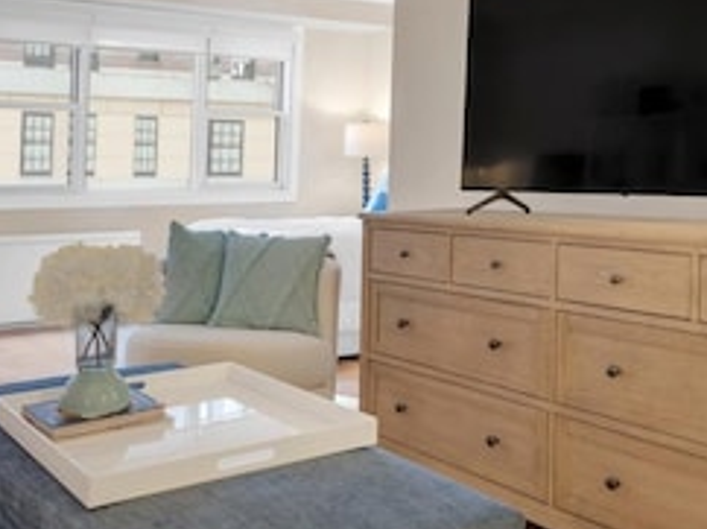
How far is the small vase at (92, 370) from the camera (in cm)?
178.6
